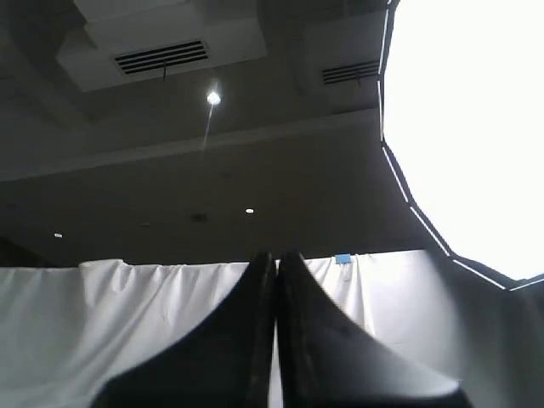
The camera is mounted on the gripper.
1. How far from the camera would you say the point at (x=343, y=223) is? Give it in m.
3.49
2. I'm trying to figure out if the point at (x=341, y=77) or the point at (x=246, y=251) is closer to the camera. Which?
point at (x=341, y=77)
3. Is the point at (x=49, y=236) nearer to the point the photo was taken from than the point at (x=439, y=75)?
no
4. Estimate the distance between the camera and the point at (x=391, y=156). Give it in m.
1.43
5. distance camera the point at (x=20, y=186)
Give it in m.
3.61
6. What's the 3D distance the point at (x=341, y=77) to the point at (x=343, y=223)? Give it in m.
1.35
